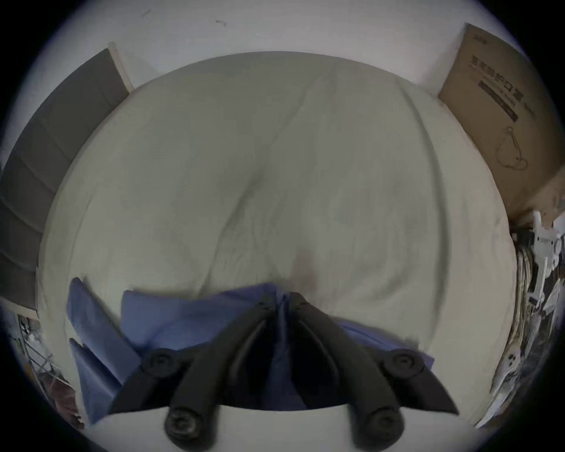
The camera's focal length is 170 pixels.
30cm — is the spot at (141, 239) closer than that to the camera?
Yes.
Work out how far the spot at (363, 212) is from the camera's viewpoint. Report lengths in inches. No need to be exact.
5in.
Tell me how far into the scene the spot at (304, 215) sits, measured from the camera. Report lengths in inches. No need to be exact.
5in.
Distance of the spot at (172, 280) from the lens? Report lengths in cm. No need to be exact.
11cm.
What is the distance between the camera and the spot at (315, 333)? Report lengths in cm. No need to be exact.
6cm.
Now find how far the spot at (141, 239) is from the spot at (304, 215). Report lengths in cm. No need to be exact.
15cm.
